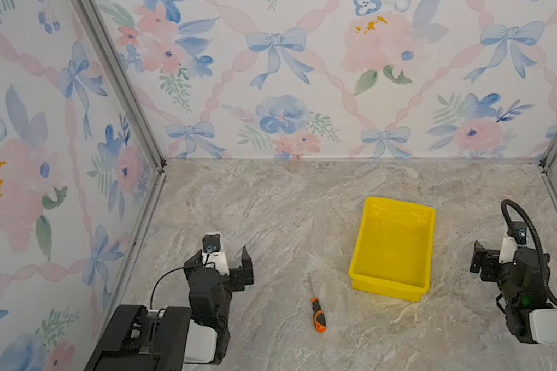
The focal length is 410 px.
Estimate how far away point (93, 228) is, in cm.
94.5
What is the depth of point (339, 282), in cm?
98.1
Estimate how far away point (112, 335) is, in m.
0.49
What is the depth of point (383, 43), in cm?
97.7
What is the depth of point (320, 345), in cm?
88.7
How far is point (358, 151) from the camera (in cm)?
124.6
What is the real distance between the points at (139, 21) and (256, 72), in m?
0.28
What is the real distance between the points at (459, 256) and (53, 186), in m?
0.91
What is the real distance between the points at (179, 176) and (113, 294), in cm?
36.4
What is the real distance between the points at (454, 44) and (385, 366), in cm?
75.6
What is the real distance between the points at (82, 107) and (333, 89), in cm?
58.9
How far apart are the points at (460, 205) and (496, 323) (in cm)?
33.8
